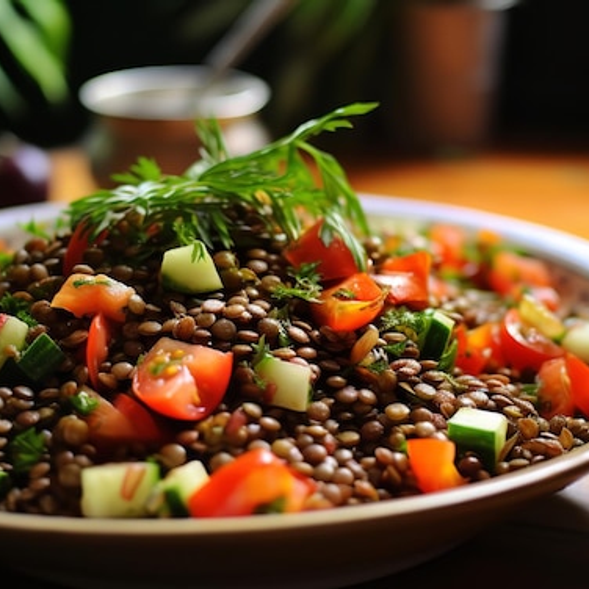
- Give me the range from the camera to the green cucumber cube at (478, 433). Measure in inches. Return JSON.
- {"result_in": 19.6}
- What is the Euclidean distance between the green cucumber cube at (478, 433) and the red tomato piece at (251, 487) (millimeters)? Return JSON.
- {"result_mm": 75}
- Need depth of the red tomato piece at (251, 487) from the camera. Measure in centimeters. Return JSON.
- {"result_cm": 46.0}
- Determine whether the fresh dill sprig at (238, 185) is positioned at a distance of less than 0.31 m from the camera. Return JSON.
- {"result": false}
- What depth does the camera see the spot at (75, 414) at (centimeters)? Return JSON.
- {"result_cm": 49.5}
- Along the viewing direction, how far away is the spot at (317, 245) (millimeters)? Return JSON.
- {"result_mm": 557}
